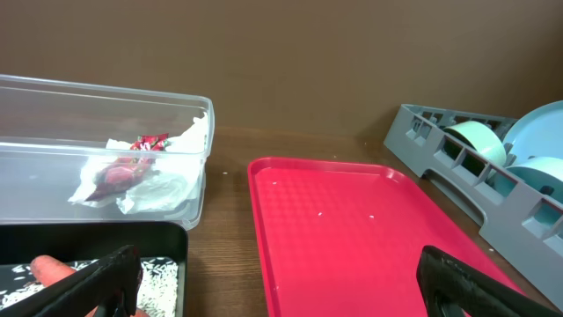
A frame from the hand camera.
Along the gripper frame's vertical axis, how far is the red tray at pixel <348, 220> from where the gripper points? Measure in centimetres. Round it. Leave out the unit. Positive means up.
-18
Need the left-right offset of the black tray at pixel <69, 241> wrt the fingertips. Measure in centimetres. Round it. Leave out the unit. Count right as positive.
-20
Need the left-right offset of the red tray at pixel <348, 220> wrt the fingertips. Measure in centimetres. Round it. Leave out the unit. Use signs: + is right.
+10
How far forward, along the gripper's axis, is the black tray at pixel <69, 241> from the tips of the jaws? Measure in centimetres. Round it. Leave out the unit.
13
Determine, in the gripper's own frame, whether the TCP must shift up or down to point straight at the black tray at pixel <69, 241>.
down
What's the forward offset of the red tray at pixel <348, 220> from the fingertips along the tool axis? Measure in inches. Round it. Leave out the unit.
10
